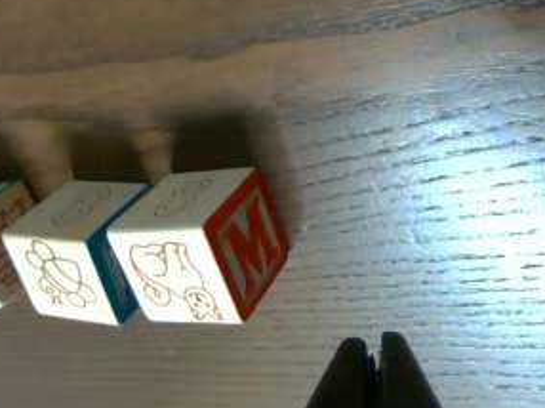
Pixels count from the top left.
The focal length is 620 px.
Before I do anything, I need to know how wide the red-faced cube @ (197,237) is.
41 mm.

